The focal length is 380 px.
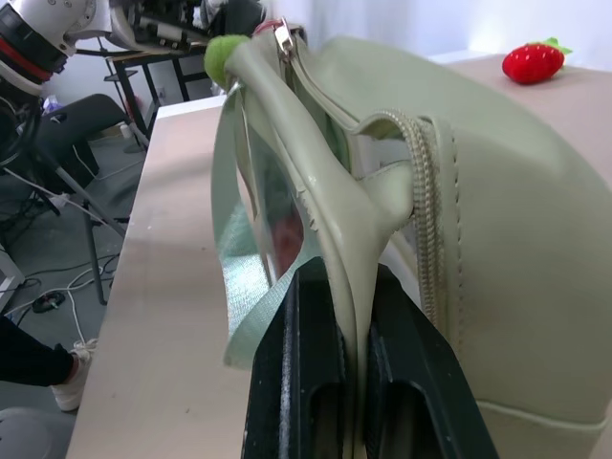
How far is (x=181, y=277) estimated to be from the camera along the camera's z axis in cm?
30.3

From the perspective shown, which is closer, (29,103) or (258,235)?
(258,235)

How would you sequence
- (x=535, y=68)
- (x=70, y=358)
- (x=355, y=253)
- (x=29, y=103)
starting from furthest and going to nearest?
1. (x=70, y=358)
2. (x=535, y=68)
3. (x=29, y=103)
4. (x=355, y=253)

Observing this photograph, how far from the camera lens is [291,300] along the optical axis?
0.229 feet

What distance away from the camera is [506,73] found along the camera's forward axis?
63.1 centimetres

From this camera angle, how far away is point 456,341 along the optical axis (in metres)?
0.082

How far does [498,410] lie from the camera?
3.37 inches

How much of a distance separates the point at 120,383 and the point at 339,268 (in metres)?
0.214

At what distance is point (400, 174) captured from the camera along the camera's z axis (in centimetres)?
7.8

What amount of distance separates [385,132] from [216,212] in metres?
0.148

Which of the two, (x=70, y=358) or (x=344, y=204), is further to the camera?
(x=70, y=358)

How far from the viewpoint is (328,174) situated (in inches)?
2.95

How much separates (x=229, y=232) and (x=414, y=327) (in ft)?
0.529

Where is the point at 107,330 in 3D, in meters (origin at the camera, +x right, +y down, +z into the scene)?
(-0.136, 0.071, 0.264)

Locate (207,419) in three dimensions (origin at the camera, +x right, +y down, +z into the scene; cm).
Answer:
(-4.9, 10.0, 19.7)

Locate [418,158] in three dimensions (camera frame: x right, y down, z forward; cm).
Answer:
(2.3, -1.4, 7.3)

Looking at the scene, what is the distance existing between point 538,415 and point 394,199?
62 millimetres

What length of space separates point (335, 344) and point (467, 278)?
3.6 cm

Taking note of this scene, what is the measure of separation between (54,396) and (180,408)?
110.5 cm

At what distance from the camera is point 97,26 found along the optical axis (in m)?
0.312

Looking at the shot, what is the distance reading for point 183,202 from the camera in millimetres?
415

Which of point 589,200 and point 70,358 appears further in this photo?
point 70,358

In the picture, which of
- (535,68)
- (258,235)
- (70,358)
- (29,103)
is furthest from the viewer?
(70,358)
